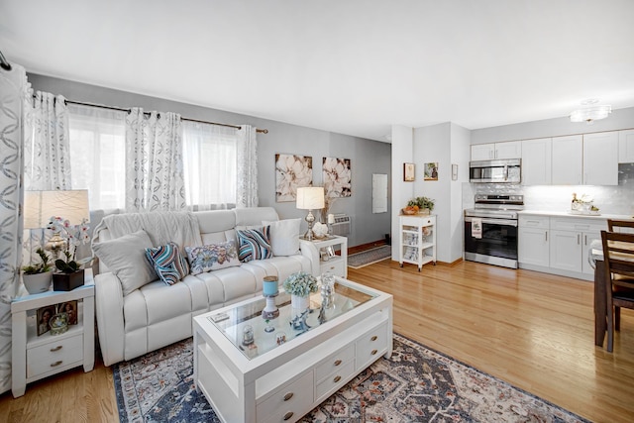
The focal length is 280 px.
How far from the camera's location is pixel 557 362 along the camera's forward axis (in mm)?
2164

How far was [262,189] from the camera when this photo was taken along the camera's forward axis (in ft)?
14.1

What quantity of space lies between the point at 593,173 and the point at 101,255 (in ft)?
20.0

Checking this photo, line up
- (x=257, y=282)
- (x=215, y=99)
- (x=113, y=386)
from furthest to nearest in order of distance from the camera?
(x=215, y=99) → (x=257, y=282) → (x=113, y=386)

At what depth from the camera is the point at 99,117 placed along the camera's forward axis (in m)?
2.91

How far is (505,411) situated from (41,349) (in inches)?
119

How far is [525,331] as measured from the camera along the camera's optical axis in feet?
8.65

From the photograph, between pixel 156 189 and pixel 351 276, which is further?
pixel 351 276

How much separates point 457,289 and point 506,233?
67.6 inches

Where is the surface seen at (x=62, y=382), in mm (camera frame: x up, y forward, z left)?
(-1193, 1957, 1769)

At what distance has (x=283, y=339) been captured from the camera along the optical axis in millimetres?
1691

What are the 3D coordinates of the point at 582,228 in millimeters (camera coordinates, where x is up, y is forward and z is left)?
(-240, 4012, -3795)

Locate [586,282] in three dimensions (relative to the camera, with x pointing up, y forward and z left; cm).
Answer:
(-100, 395, -379)

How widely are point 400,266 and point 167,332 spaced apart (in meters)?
3.60

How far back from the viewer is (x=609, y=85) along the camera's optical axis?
2.96 meters

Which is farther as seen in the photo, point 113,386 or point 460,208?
point 460,208

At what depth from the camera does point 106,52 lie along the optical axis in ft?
7.25

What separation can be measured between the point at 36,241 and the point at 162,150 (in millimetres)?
1427

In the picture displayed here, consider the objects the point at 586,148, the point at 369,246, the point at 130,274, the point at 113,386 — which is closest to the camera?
the point at 113,386

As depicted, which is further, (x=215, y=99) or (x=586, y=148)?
(x=586, y=148)

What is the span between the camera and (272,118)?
431cm

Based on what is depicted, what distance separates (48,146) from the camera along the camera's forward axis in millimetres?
2596

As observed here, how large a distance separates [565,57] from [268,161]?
3.50m
